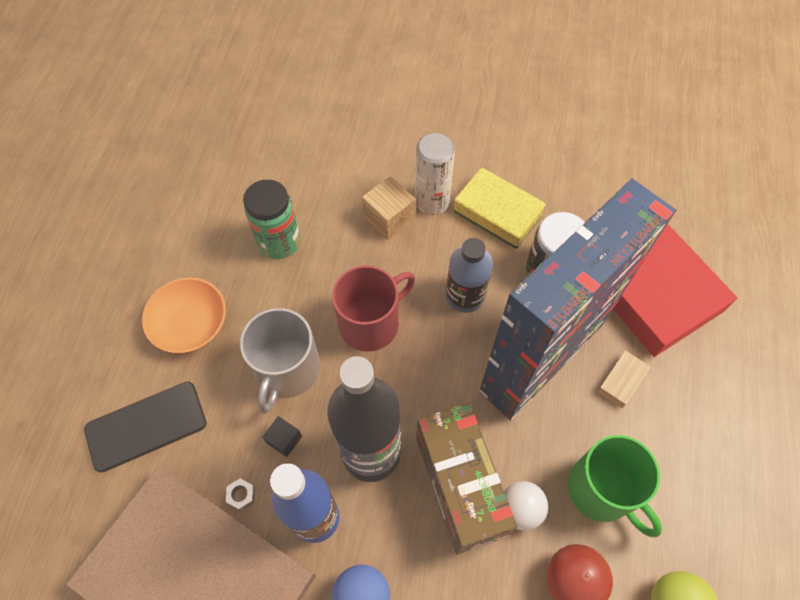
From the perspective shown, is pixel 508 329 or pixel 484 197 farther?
pixel 484 197

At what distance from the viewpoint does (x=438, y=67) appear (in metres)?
1.17

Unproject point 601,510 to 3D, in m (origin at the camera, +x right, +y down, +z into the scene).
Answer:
(0.234, 0.244, 0.788)

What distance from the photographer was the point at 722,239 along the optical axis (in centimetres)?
101.6

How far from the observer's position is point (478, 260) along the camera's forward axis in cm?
86.0

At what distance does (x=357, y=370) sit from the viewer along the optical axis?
609 mm

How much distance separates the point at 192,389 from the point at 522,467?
0.45 metres

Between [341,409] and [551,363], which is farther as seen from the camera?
[551,363]

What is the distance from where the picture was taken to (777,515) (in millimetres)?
841

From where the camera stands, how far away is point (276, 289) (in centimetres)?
98.3

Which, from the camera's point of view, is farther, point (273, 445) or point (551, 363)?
point (273, 445)

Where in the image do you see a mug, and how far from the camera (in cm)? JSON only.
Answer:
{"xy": [280, 351], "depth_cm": 93.6}

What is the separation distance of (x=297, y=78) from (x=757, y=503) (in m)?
0.94

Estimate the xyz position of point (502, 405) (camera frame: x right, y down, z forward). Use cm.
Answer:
(13.2, 13.6, 87.7)

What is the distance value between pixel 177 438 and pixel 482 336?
429mm

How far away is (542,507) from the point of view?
31.45 inches

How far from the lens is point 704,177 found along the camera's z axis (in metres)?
1.06

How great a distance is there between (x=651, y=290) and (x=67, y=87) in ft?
3.28
